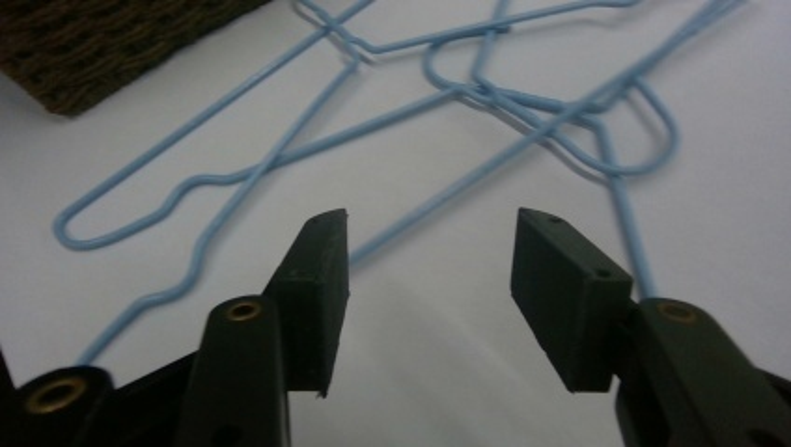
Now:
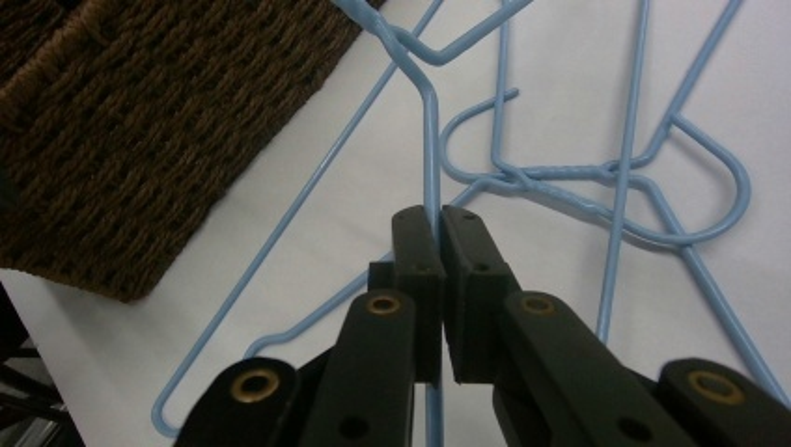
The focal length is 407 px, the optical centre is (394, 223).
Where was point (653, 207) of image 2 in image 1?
[598, 144]
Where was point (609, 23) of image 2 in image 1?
out of view
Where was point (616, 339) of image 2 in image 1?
hidden
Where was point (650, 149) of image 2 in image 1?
[608, 100]
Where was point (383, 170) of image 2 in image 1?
[366, 60]
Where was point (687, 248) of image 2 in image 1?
[615, 178]
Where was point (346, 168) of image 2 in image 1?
[329, 50]
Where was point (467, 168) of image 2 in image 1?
[447, 77]
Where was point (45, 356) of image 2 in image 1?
out of view
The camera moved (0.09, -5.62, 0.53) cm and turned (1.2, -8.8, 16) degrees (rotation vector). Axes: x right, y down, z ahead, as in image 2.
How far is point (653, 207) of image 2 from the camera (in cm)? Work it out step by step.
Same point in image 1: (598, 144)
Lens distortion: small
Without the rotation = (598, 144) rotated by (-1.2, 8.8, -16) degrees = (649, 79)
Shift in y = 79 − 207 = -128 px
Pixels from centre = 79 − 223 = -144 px
Depth = (focal length × move down − pixels from centre × move ahead) ÷ shift = (407 × (-5.62) − (-144) × 0.53) ÷ (-128) = (-2287.34 − (-76.32)) ÷ (-128) = -2211.02 ÷ (-128) = 17.3 cm
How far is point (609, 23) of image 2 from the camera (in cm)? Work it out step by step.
Same point in image 1: out of view, so can't triangulate
Depth by eye ≈ 22.0 cm
